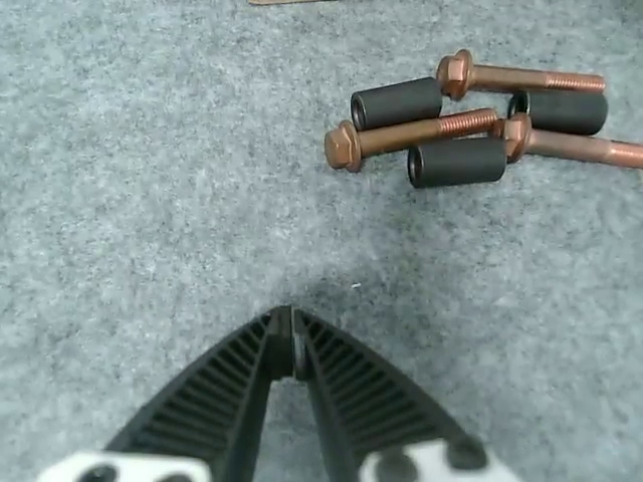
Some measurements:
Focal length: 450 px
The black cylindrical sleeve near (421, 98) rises 18 millimeters from the table.
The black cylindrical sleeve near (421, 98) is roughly 16 millimeters across.
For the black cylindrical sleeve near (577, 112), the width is 17 millimeters.
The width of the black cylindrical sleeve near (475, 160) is 17 millimeters.
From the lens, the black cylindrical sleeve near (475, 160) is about 173 millimeters away.
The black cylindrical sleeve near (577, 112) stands 18 millimeters high.
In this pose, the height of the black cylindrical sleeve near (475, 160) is 17 millimeters.
